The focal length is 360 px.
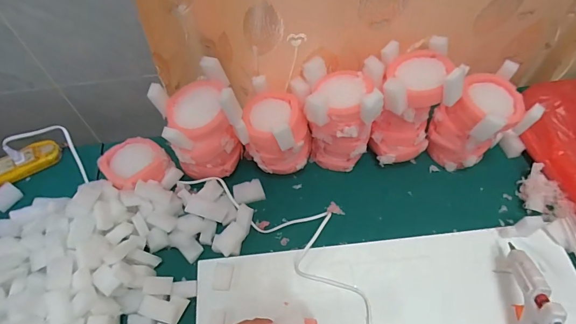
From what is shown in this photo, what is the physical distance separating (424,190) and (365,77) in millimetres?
245

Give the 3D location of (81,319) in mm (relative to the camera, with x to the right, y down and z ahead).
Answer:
(-282, 216, 493)

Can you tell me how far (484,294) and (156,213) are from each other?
21.05 inches

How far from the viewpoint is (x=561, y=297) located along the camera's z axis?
56.4cm

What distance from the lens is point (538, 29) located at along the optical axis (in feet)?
2.066

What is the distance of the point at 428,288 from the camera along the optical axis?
565mm

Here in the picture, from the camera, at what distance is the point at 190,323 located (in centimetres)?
54.8

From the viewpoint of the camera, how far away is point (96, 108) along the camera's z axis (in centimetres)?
84.7

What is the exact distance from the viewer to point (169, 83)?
678mm

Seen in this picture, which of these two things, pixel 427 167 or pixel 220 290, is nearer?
pixel 220 290

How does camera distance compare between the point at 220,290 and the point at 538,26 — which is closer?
the point at 220,290

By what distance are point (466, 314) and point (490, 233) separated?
0.142m

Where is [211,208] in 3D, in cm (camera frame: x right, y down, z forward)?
(-13.2, 8.0, 62.1)

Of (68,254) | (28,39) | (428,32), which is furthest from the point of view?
(28,39)

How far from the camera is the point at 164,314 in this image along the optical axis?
54.0cm

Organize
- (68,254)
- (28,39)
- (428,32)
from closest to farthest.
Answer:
(68,254), (428,32), (28,39)

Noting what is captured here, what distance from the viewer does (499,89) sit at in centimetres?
57.4

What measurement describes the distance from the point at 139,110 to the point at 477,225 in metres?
0.769

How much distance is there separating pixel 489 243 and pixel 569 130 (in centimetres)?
27.4

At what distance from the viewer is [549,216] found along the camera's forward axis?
0.623 m

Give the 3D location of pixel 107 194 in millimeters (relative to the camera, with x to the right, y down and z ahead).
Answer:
(-297, 53, 592)

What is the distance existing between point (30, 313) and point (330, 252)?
1.411 ft

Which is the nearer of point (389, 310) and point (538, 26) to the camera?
point (389, 310)
